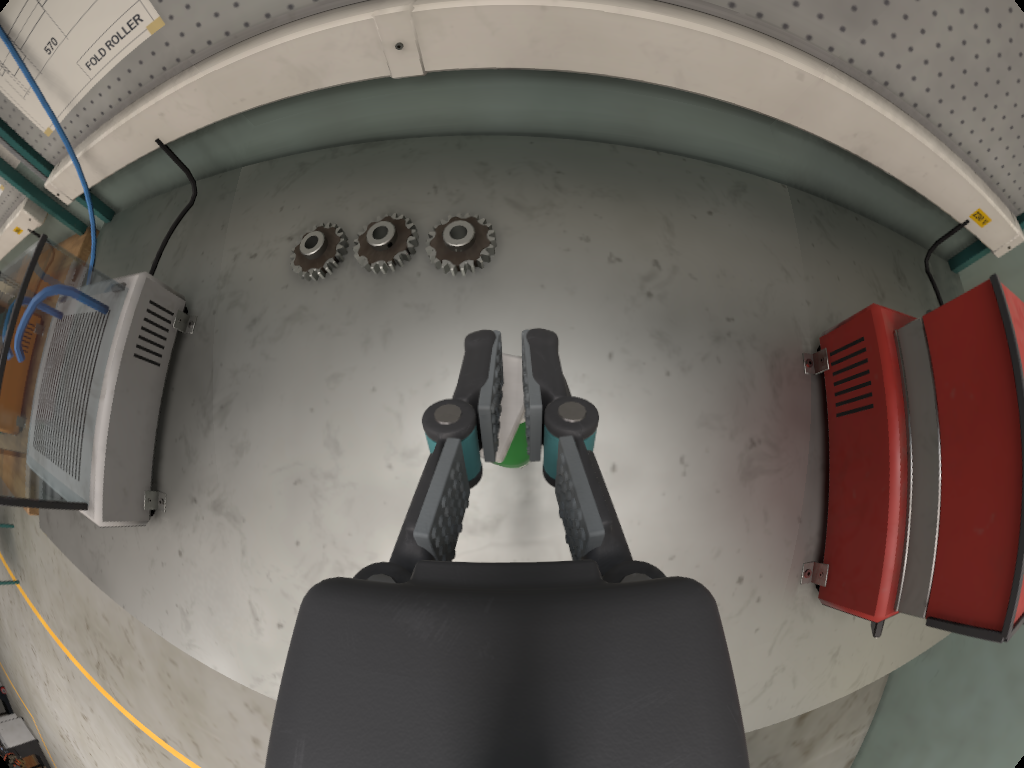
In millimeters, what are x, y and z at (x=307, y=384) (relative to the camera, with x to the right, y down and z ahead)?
(-205, 1, 345)

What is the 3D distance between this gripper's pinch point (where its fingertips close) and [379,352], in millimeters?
251

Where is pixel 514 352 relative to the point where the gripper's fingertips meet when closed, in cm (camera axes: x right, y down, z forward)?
(0.2, -2.7, 21.1)

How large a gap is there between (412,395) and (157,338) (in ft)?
1.134

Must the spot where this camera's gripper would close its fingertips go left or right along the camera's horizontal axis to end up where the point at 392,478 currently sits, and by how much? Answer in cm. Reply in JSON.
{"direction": "left", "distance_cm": 10.7}

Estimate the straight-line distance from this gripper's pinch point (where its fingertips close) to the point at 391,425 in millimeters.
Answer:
229

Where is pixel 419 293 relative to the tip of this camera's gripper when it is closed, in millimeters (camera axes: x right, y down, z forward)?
(-92, -88, 227)

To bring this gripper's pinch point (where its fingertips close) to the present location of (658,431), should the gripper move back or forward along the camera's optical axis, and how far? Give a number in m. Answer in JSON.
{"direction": "forward", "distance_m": 0.190}

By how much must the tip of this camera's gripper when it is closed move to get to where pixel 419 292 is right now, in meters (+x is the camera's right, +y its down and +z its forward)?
(-0.092, -0.089, 0.228)

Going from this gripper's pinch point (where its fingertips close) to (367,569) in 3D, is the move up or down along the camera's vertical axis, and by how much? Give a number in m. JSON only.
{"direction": "down", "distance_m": 0.039}

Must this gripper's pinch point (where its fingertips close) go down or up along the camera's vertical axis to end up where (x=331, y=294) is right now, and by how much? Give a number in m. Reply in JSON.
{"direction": "up", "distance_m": 0.093}

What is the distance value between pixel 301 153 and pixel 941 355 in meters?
0.778

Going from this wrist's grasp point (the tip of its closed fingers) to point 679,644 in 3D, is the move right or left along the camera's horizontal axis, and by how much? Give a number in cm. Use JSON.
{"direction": "right", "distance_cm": 2.4}

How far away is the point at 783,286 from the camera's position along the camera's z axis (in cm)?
35.9

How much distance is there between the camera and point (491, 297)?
0.360 meters

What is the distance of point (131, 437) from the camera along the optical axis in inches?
11.03

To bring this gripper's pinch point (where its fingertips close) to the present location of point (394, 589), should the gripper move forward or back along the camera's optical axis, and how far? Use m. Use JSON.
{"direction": "back", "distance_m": 0.084}

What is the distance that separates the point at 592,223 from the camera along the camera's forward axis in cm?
37.9

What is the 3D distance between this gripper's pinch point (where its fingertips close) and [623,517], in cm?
23.2

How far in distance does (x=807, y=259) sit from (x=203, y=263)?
810mm
